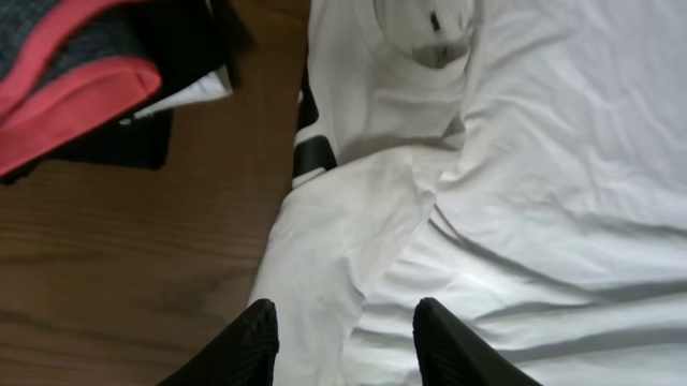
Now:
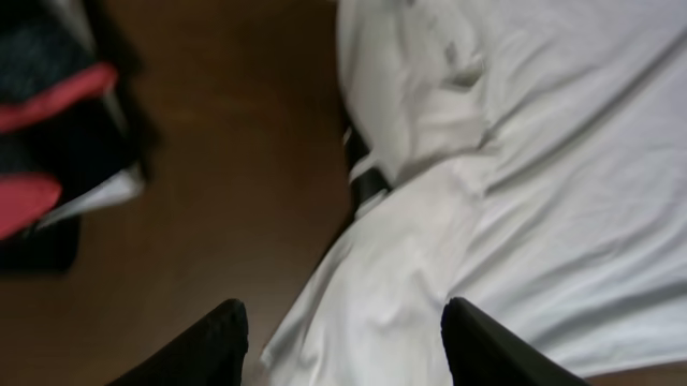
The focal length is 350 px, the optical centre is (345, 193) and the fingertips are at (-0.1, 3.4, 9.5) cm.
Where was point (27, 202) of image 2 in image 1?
[130, 89]
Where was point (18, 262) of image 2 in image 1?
[119, 152]
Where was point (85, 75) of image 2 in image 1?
out of view
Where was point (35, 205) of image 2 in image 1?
[139, 92]
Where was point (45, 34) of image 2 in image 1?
out of view
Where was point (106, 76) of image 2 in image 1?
out of view
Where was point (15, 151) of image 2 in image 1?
[125, 32]
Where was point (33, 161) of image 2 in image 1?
[140, 46]
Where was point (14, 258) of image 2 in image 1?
[115, 149]
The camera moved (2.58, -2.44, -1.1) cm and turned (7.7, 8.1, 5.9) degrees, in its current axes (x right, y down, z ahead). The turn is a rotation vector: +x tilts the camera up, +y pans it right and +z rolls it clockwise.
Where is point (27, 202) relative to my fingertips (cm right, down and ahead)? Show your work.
Same point in image 1: (130, 89)
Lens distortion: small
Corrected for the turn = (130, 89) rotated by (-7.7, -8.1, -5.9) degrees = (54, 157)
Disparity in y = 157 - 202 = -45 px
Pixels from centre = 157 - 193 = -36 px
Depth = (focal length · move down - pixels from centre · move ahead) / disparity = (350 · (-2.44) - (-36) · (-1.1)) / (-45) = (-854 - 39.6) / (-45) = -893.6 / (-45) = 19.9 cm
Right of the camera ≈ -18.4 cm
Down from the camera ≈ 0.5 cm
Offset = (right, down, depth) - fingertips = (-18.4, 0.5, 19.9) - (-0.1, 3.4, 9.5) = (-18.3, -2.9, 10.4) cm
If I closed now, would that point be between the fingertips? no
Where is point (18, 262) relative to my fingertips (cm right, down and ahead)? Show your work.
Same point in image 1: (119, 152)
Lens distortion: small
Corrected for the turn = (119, 152) rotated by (-7.7, -8.1, -5.9) degrees = (41, 226)
Disparity in y = 226 - 262 = -36 px
Pixels from centre = 226 - 193 = 33 px
Depth = (focal length · move down - pixels from centre · move ahead) / disparity = (350 · (-2.44) - 33 · (-1.1)) / (-36) = (-854 - (-36.3)) / (-36) = -817.7 / (-36) = 22.7 cm
Right of the camera ≈ -21.5 cm
Down from the camera ≈ 4.5 cm
Offset = (right, down, depth) - fingertips = (-21.5, 4.5, 22.7) - (-0.1, 3.4, 9.5) = (-21.4, 1.1, 13.2) cm
If I closed now, would that point be between the fingertips? no
